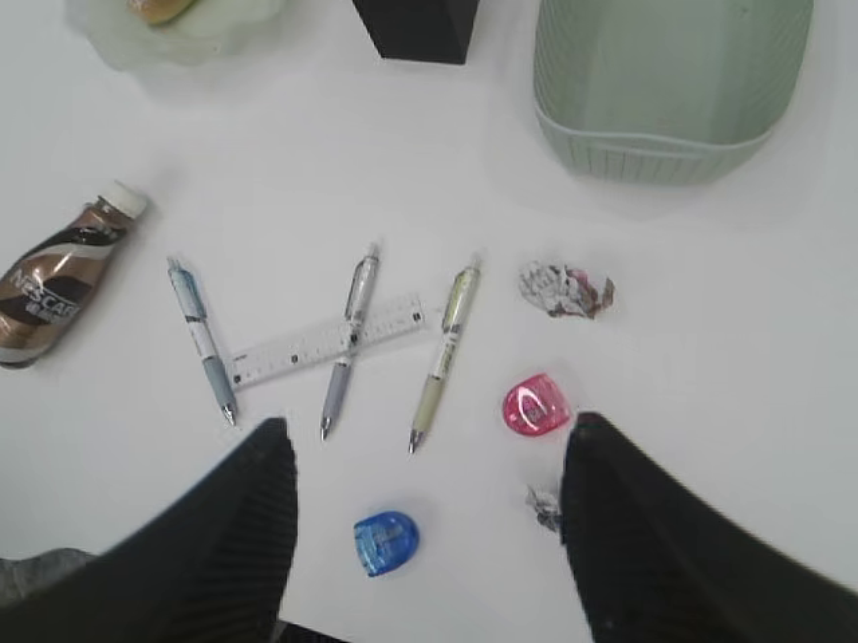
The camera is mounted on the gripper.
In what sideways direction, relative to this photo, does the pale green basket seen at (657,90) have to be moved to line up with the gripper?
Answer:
left
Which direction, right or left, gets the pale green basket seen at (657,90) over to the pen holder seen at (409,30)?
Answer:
left
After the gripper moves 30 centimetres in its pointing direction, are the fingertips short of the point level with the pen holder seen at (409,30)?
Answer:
yes
